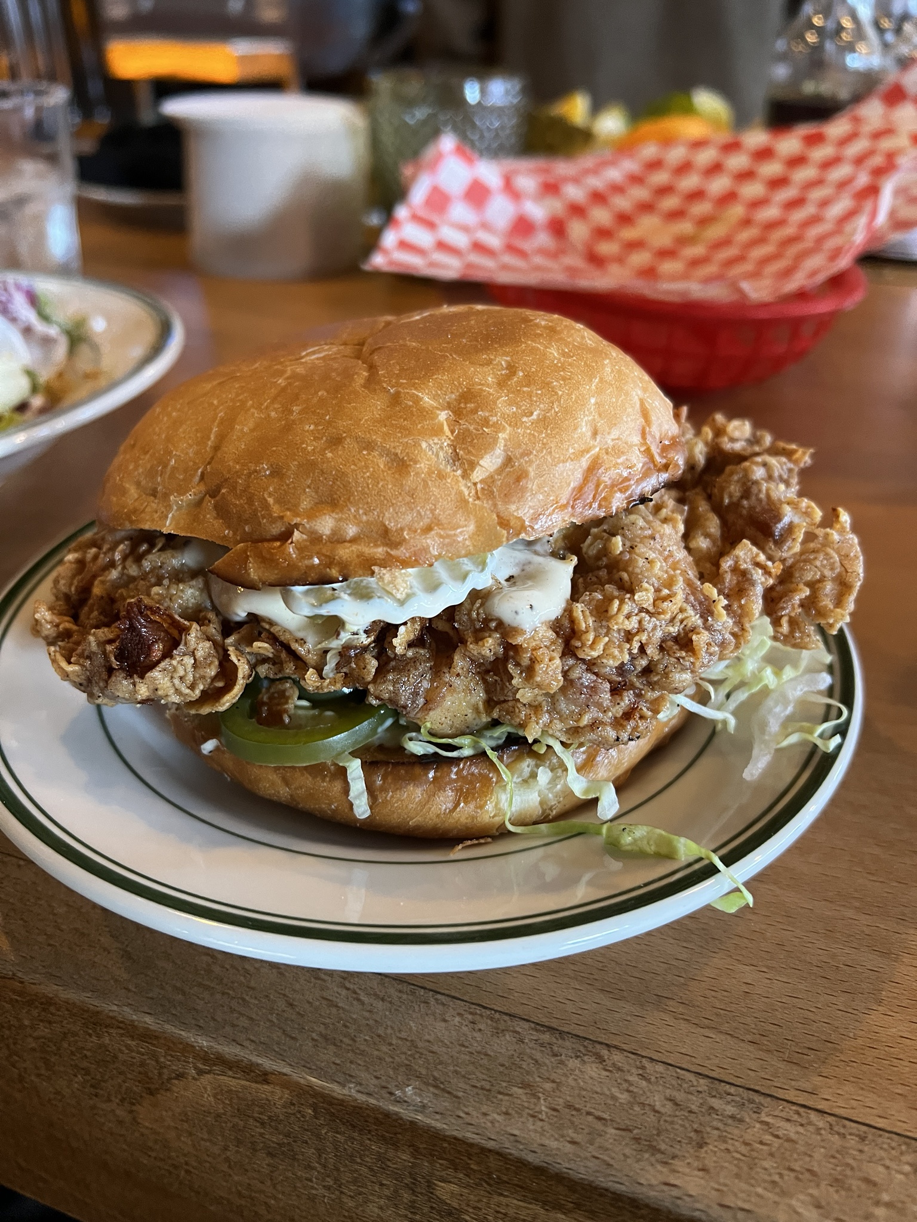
Question: Tell me which of point 869,363 and the glass tumbler @ 439,113 sits nearer to the lens. Use a full sentence.
Answer: When point 869,363 and the glass tumbler @ 439,113 are compared by distance to the camera, the closer is point 869,363.

Question: Is the gap between the camera and the red plastic basket @ 704,327 smaller than 200 mm? (yes/no)
Answer: No

Question: Find the distance between the fried chicken sandwich @ 439,568 and the camera. No need to be exact. Use a full sentence.
Answer: Measured from the camera, the fried chicken sandwich @ 439,568 is 281 mm away.

